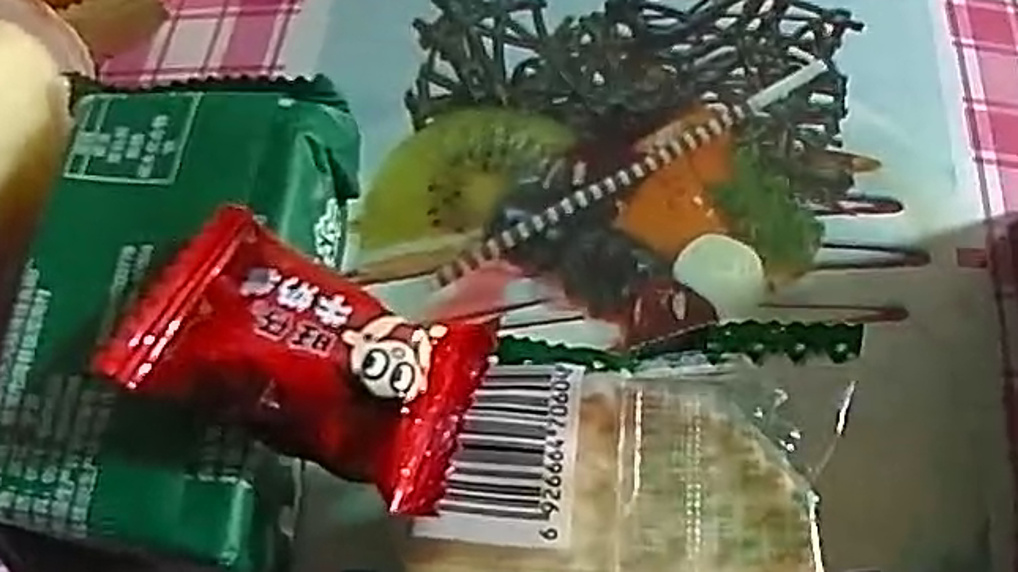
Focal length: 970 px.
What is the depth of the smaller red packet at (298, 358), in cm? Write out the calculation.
True size ≈ 2.1 cm
Opposite edges: (262, 437), (337, 275)
Apparent size = sqrt((337 - 262)^2 + (437 - 275)^2) = 179 px
Depth = focal length * true size / apparent size = 970 * 2.1 / 179 = 11.4 cm
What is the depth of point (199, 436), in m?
0.110
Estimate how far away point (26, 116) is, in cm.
12.9
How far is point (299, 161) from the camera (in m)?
0.127
